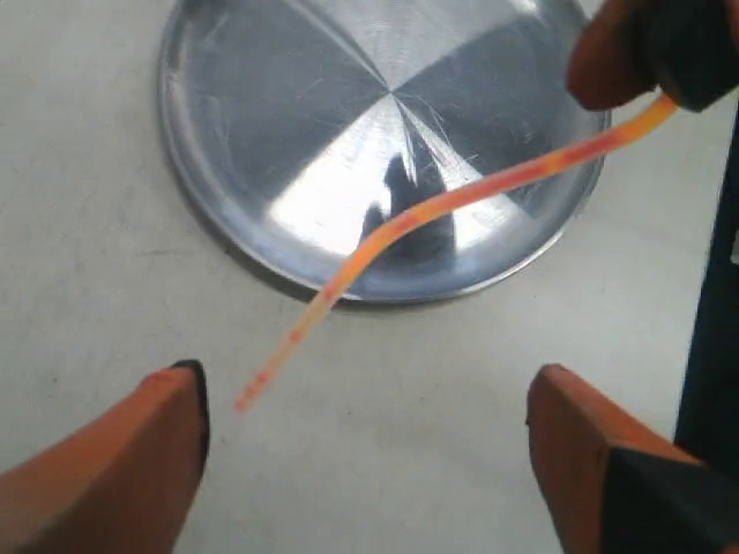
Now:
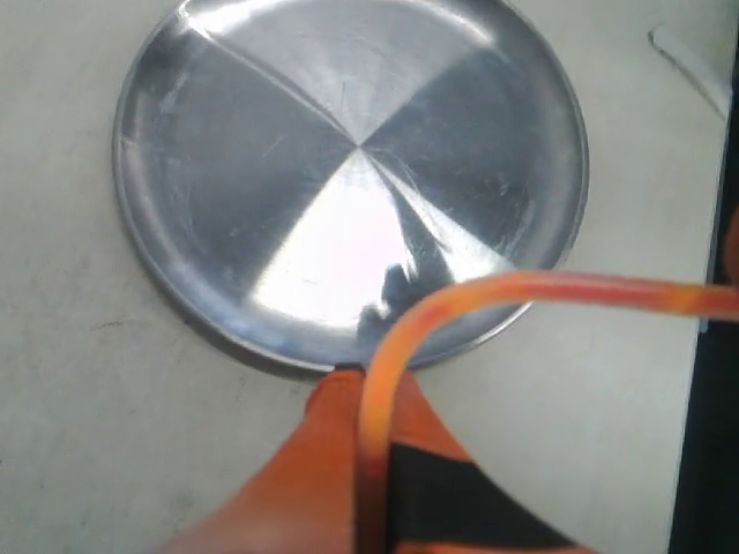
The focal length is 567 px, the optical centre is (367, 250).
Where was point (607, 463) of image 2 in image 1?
[612, 394]
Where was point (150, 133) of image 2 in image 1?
[192, 71]
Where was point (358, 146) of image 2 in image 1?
[390, 92]
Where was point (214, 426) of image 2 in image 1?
[253, 348]
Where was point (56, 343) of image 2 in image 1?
[105, 267]
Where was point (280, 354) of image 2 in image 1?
[316, 285]
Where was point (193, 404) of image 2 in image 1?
[234, 328]
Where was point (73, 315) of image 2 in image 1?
[121, 242]
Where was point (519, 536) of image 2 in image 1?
on the gripper
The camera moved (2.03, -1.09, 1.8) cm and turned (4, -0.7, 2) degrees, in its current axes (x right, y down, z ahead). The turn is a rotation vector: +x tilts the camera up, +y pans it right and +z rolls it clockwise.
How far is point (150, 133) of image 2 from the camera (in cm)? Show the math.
Match in image 1: (192, 71)
Lens distortion: small
Corrected for the turn = (192, 71) rotated by (-4, 0.7, -2) degrees = (197, 120)
Shift in x = 197 − 150 = 47 px
Pixels from centre = 197 − 367 = -170 px
Depth = (focal length × move right − pixels from centre × move ahead) / shift = (567 × 2.03 − (-170) × 1.8) / 47 = (1151.01 − (-306)) / 47 = 1457.01 / 47 = 31.0 cm
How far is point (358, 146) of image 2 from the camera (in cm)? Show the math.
Match in image 1: (390, 92)
Lens distortion: small
Corrected for the turn = (390, 92) rotated by (-4, 0.7, -2) degrees = (392, 133)
Shift in x = 392 − 358 = 34 px
Pixels from centre = 392 − 367 = 25 px
Depth = (focal length × move right − pixels from centre × move ahead) / shift = (567 × 2.03 − 25 × 1.8) / 34 = (1151.01 − 45) / 34 = 1106.01 / 34 = 32.5 cm
